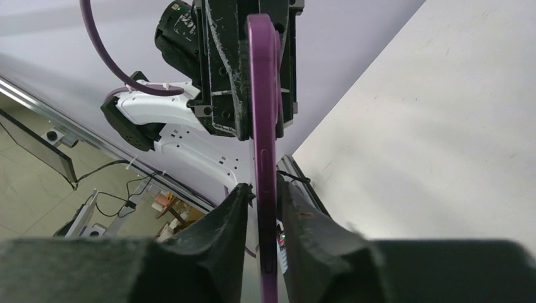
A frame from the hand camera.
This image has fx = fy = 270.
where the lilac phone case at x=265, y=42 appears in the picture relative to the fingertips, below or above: above
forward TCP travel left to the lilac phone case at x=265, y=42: 0.4 inches
